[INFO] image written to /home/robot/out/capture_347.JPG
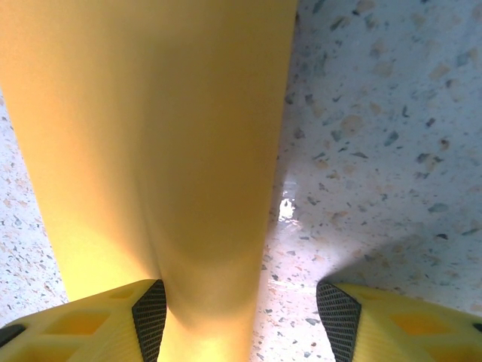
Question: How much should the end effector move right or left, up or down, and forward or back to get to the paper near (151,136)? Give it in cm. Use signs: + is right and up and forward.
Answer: [-2.6, +4.8, +1.0]

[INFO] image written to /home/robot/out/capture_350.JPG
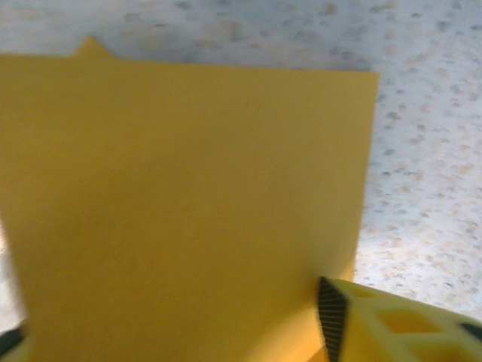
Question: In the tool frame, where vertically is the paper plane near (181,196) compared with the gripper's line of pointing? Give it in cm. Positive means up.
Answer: +4.3

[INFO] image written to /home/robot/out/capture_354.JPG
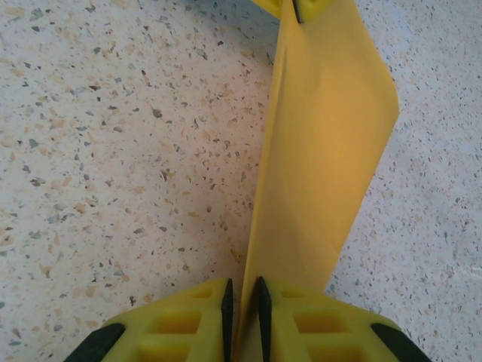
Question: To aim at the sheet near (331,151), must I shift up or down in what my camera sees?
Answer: up

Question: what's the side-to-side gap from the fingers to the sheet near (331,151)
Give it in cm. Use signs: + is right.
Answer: +4.0

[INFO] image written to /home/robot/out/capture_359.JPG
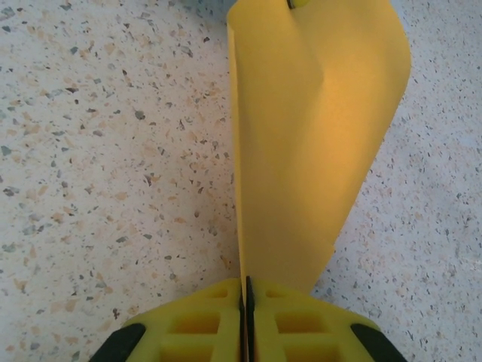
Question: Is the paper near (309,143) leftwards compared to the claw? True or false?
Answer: false

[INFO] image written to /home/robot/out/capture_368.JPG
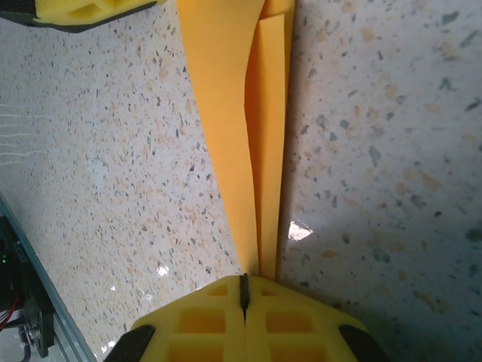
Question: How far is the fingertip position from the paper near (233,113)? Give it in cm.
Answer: 5.6

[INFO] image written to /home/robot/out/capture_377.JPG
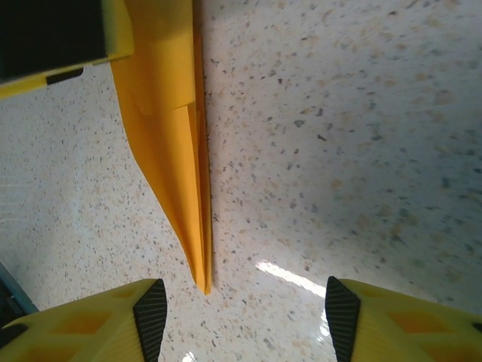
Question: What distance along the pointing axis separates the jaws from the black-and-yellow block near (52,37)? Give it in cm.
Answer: 3.3

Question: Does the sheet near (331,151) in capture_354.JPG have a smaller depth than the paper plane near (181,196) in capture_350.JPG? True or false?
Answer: false

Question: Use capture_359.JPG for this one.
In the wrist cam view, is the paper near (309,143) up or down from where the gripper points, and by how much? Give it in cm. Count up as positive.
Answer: +3.4

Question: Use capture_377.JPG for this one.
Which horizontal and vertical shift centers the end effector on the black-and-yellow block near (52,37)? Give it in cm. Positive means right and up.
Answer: [-6.0, +7.3]

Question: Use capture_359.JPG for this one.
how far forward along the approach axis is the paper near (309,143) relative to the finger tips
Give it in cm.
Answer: 4.7

